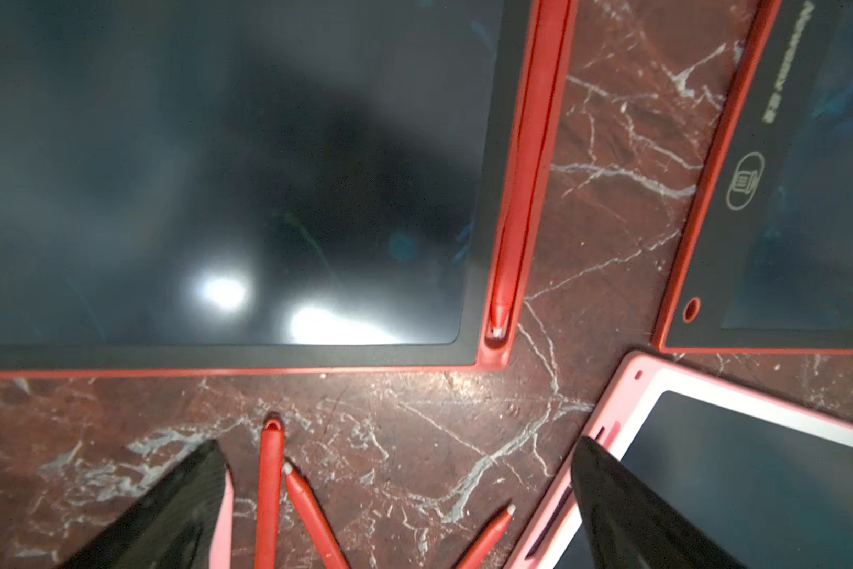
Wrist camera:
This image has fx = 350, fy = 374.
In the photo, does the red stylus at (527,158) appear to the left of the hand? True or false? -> false
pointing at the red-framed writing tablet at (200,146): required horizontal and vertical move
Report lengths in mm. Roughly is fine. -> 61 to the left, 66 up
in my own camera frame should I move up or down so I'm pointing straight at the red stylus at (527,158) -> up
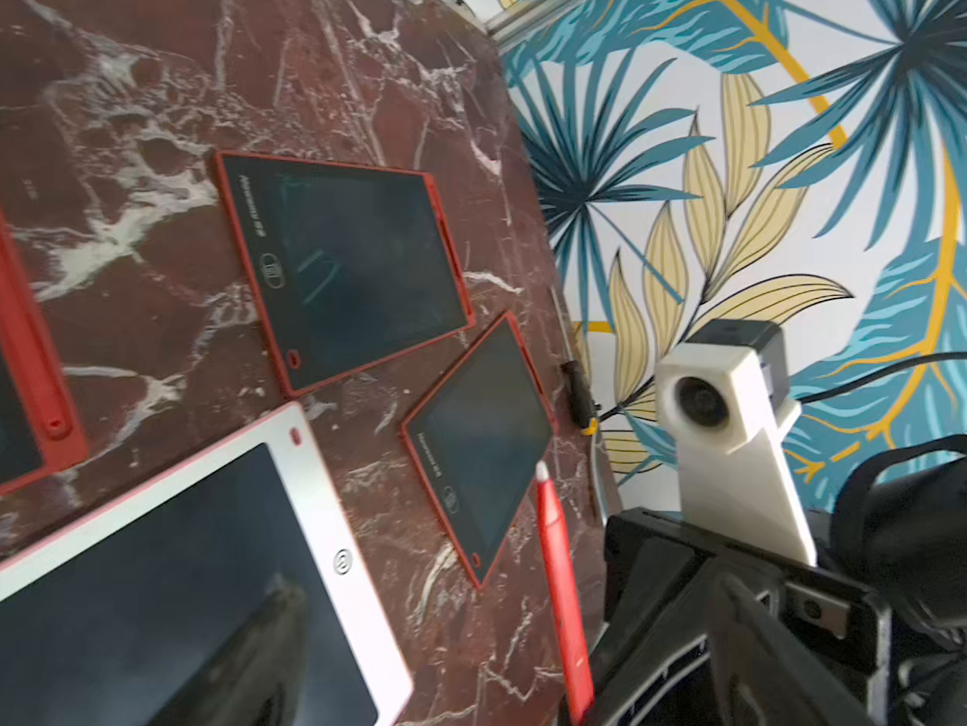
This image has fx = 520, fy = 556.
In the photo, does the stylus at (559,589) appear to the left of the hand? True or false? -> false
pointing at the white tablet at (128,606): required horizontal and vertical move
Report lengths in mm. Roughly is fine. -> 156 to the left, 113 down
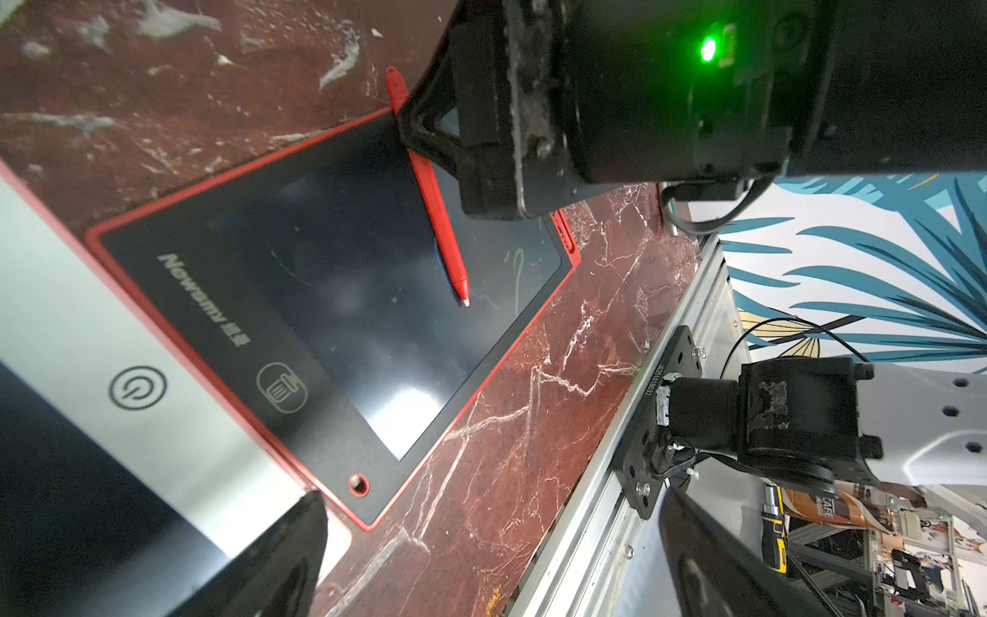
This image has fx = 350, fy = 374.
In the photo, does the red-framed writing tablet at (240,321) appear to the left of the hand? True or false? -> true
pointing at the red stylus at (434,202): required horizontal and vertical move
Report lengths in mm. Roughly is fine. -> 32 to the left, 51 up
